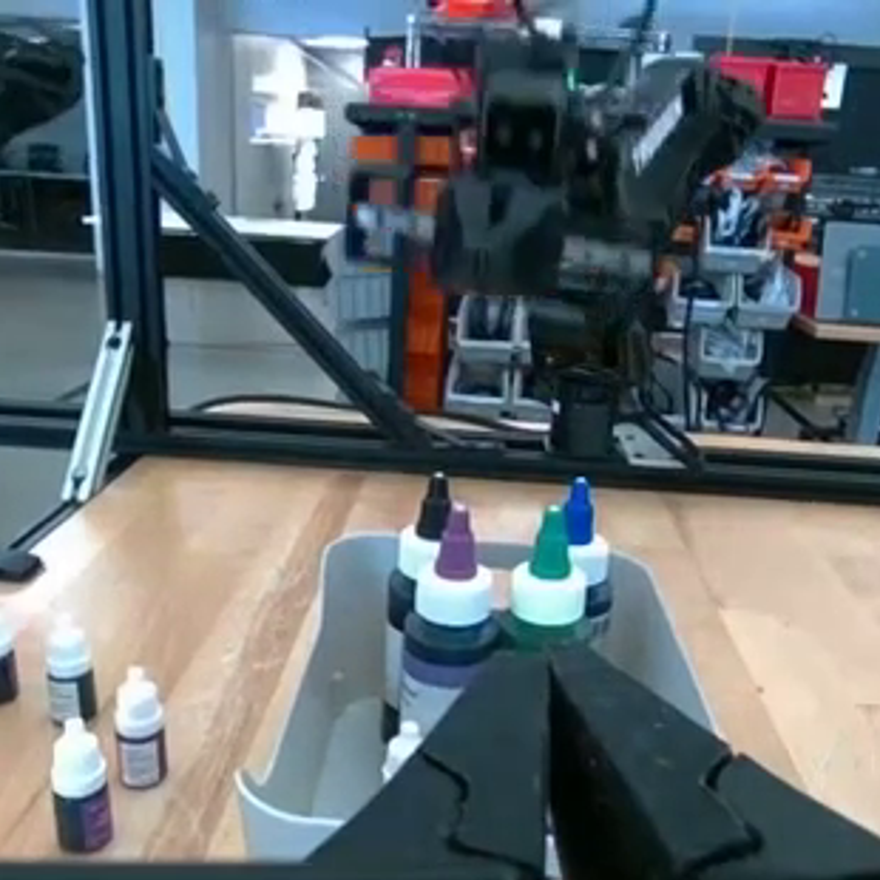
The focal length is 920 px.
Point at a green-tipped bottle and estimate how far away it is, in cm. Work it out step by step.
Position in the image: (546, 611)
Opposite edges: (511, 574), (587, 583)
Apparent size = √((587 − 511)² + (583 − 574)²) = 77 px
Real size ≈ 2.8 cm
Distance = focal length × real size / apparent size = 920 × 2.8 / 77 = 33.5 cm
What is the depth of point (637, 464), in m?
0.737
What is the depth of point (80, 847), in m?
0.325
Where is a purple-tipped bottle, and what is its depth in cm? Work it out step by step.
Position in the image: (452, 628)
Opposite edges: (410, 615), (498, 627)
Apparent size = √((498 − 410)² + (627 − 615)²) = 89 px
Real size ≈ 3.1 cm
Distance = focal length × real size / apparent size = 920 × 3.1 / 89 = 32.0 cm
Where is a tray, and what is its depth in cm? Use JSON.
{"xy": [319, 782], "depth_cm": 36.0}
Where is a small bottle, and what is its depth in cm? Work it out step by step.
Position in the image: (143, 756)
Opposite edges: (141, 671), (141, 787)
Apparent size = 787 − 671 = 116 px
Real size ≈ 4.6 cm
Distance = focal length × real size / apparent size = 920 × 4.6 / 116 = 36.5 cm
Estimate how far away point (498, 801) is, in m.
0.067
